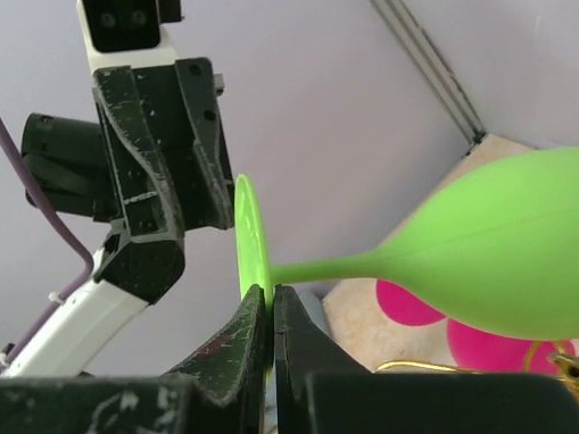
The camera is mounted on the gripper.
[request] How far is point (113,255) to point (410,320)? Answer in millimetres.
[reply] 238
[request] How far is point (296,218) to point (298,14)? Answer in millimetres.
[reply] 351
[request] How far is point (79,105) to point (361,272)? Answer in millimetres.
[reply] 611
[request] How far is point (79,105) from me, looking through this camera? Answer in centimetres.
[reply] 64.6
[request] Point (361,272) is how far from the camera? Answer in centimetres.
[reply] 16.7
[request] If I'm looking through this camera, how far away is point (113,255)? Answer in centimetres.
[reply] 36.2
